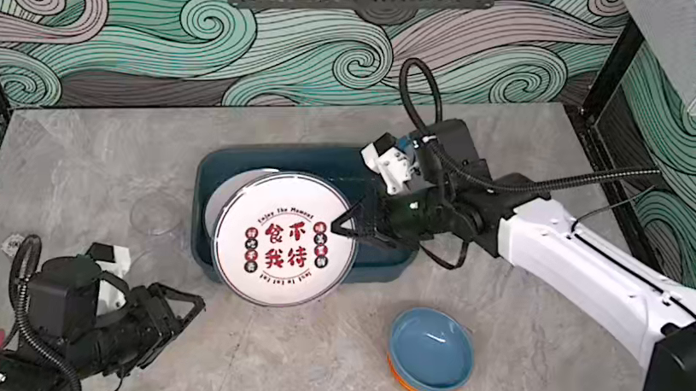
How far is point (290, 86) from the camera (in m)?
1.252
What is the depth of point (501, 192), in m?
0.631
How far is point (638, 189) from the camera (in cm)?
115.5
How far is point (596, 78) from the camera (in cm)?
123.1
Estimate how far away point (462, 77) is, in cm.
124.8
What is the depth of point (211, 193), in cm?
106.3
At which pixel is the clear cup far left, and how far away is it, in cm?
(154, 217), 106.0 cm
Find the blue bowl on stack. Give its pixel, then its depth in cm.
(429, 349), 86.0 cm
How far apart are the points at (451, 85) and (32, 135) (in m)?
0.833
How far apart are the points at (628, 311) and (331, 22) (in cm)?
76.8
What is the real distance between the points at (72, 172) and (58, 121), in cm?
14.6
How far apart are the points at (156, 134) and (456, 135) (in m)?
0.688
